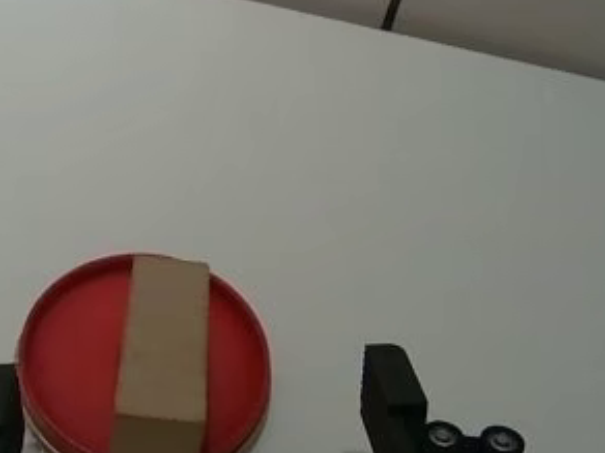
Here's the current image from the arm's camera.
the tabletop at (587,232) rearward offset from point (30,344):
0.098 m
est. distance point (415,61) to point (247,267):
0.131 m
distance camera to point (247,267):
0.255 m
point (415,61) to point (7,58) depth separation:
0.048 m
point (332,331) distance from lens:
0.247 m
